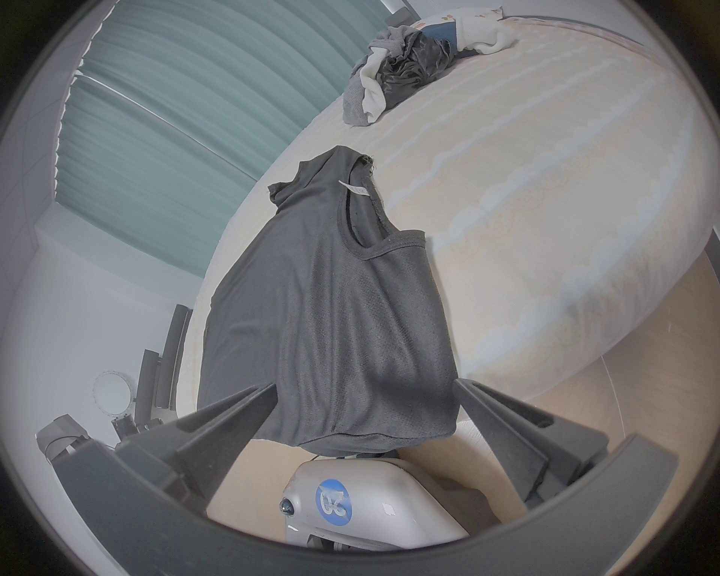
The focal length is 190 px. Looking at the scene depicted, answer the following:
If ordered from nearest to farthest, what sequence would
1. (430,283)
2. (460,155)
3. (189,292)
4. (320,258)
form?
(430,283)
(460,155)
(320,258)
(189,292)

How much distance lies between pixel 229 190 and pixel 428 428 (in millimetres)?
2100

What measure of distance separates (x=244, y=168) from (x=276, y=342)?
1812mm

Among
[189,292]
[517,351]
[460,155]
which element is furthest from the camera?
[189,292]

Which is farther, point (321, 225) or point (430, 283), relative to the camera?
point (321, 225)

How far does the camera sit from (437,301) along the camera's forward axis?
0.371 ft

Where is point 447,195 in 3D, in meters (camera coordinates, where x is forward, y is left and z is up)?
(0.141, -0.070, 0.075)

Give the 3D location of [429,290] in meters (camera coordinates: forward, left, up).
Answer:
(0.117, -0.043, -0.001)

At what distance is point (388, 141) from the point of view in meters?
0.237

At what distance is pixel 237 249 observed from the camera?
0.594m

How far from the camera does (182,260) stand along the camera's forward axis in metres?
1.914

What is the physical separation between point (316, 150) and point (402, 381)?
56.9 centimetres

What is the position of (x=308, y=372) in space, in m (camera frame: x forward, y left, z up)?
(0.167, 0.047, -0.077)

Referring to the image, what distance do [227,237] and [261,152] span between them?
87.5 cm

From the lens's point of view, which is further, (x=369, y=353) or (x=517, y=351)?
(x=369, y=353)

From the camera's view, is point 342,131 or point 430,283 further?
point 342,131

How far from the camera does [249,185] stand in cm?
148.6

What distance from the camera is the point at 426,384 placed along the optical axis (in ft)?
0.337

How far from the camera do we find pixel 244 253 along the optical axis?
0.445m

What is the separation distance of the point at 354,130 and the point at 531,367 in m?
0.467

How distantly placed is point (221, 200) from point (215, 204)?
9.1cm

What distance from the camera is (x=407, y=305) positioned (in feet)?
0.407

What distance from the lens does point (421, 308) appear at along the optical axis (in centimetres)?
11.7
